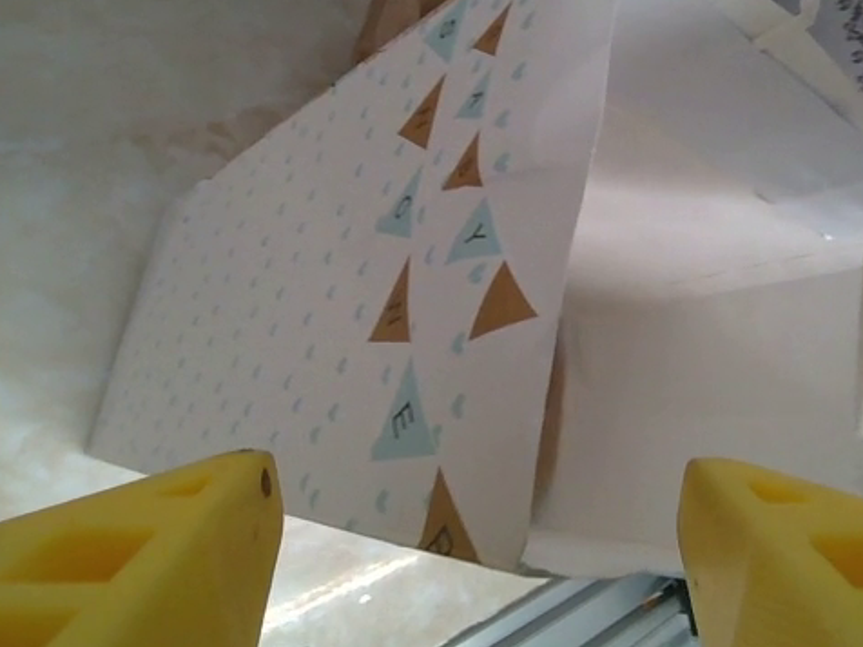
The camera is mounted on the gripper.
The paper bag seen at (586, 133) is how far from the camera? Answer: About 10.4cm from the camera.
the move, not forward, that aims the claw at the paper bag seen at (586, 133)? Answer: Needs 1.5cm to the right and 3.9cm up to point at the paper bag seen at (586, 133).
